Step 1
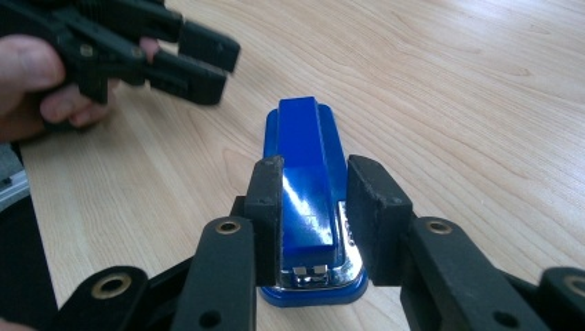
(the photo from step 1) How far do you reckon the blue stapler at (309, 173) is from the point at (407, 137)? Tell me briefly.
About 11.4 cm.

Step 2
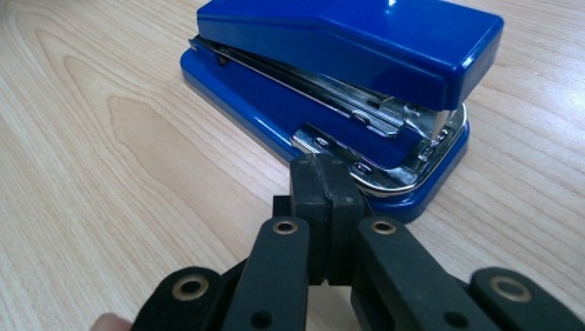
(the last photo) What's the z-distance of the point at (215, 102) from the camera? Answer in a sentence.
It's about 14.5 cm away.

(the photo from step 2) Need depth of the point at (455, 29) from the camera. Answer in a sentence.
It's roughly 7.0 cm from the lens.

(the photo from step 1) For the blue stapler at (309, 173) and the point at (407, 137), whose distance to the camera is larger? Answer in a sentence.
I think the point at (407, 137).

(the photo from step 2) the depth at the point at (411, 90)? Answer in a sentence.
I'd say 7.2 cm.

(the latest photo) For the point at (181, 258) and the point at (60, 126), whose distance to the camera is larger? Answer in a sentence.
The point at (60, 126) is further.

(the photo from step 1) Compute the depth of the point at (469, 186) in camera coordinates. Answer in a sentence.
The depth is 18.1 cm.

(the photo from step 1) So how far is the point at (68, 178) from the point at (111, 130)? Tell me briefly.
Around 4.9 cm.

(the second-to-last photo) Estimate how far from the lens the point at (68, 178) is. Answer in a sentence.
I'd say 21.7 cm.

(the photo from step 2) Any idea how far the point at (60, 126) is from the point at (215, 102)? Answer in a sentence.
That's roughly 8.4 cm.

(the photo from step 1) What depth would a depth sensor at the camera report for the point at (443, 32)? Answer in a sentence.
Its depth is about 27.7 cm.

